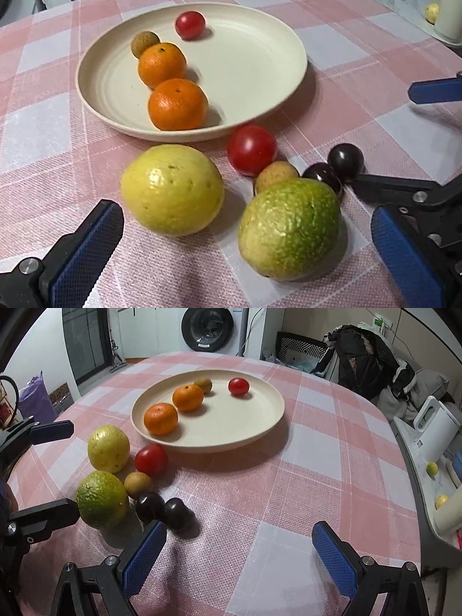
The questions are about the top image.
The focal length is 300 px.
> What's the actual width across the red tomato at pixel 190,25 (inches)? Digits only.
1.2
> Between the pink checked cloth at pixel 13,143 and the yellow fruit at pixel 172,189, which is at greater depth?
pink checked cloth
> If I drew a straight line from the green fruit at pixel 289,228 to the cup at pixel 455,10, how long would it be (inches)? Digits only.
24.3
